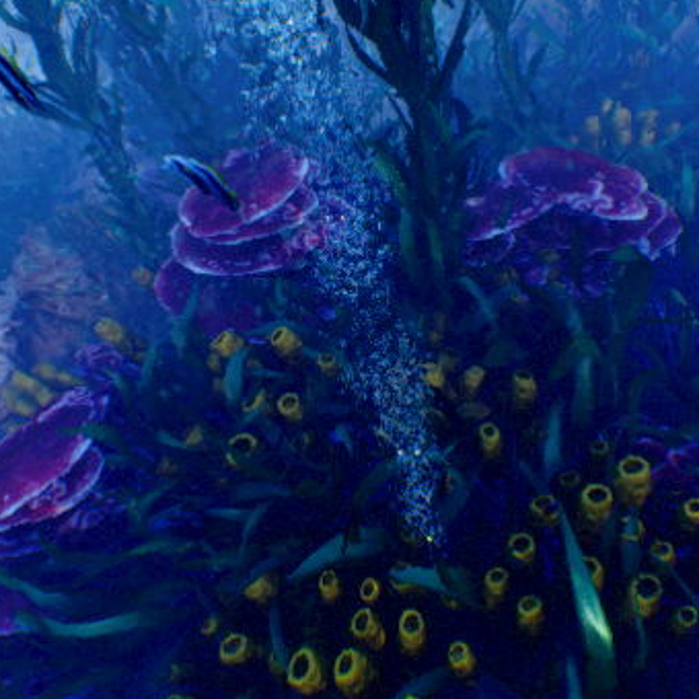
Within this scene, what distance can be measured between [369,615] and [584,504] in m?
1.10

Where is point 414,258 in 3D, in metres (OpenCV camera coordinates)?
(0.37, -0.55, 3.80)

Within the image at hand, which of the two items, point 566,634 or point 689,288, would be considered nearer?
point 566,634

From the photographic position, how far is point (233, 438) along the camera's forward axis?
12.7 feet

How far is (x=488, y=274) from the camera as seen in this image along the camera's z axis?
4.09 meters

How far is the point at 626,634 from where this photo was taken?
3.34 metres

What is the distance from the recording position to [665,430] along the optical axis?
12.0ft

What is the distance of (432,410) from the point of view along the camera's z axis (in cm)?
378

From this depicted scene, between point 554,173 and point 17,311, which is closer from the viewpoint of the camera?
point 554,173

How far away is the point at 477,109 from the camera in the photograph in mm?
7064

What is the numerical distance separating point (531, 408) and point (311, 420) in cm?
130

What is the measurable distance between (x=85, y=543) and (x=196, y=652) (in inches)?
43.7

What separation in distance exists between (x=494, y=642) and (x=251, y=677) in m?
1.29

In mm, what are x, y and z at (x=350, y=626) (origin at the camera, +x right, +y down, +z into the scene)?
(1, 1199, 3056)

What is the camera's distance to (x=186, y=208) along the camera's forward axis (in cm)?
487

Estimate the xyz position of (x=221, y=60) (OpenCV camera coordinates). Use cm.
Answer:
(-176, -398, 860)

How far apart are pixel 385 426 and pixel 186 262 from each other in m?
2.11

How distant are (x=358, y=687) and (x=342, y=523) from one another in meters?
1.13

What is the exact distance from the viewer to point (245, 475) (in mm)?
3973

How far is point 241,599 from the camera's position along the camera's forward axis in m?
3.52

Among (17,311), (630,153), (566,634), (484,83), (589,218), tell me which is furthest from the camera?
(484,83)

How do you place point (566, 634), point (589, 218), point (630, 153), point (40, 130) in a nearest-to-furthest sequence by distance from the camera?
1. point (566, 634)
2. point (589, 218)
3. point (630, 153)
4. point (40, 130)
